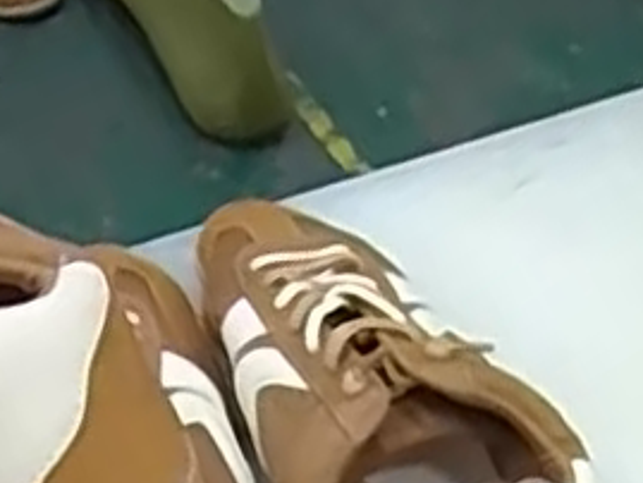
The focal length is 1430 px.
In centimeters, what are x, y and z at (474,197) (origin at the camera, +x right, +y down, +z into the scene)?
(7.4, -2.1, 69.0)

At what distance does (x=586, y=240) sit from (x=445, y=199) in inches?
2.76

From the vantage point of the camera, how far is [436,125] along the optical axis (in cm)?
79.9

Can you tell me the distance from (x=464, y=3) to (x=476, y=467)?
1.300ft

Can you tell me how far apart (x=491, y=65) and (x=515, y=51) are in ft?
0.067

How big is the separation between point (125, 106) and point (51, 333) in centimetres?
45.1

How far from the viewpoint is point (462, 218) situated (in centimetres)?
68.4

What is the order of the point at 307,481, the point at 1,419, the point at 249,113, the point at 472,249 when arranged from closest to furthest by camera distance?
1. the point at 1,419
2. the point at 307,481
3. the point at 472,249
4. the point at 249,113

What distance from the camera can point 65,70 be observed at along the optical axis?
2.632ft

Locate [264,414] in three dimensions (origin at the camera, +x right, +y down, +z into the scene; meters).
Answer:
(-0.021, 0.065, 0.532)

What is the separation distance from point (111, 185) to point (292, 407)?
0.270 m

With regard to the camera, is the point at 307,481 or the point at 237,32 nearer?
the point at 307,481

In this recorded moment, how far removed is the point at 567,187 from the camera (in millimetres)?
692

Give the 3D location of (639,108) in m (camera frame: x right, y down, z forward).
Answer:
(0.165, -0.069, 0.740)

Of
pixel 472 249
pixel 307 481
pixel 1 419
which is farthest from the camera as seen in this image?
pixel 472 249

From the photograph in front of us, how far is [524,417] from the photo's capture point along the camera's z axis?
20.28 inches

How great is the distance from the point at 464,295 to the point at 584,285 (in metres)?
0.055

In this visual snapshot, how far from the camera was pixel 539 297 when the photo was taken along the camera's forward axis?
0.655 metres

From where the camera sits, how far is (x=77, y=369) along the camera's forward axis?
34.0 cm

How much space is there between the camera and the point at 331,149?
774 millimetres

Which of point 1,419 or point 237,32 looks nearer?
point 1,419

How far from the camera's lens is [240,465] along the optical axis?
1.762ft
